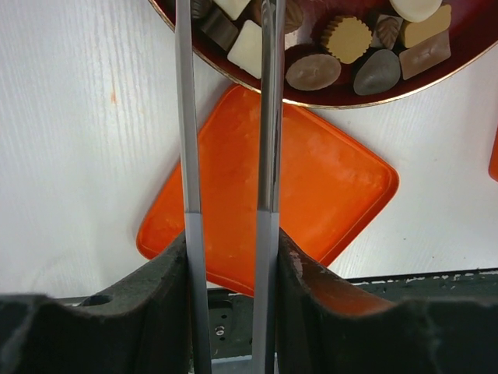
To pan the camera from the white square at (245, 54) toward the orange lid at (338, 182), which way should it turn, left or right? right
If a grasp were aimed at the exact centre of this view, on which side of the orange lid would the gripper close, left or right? left
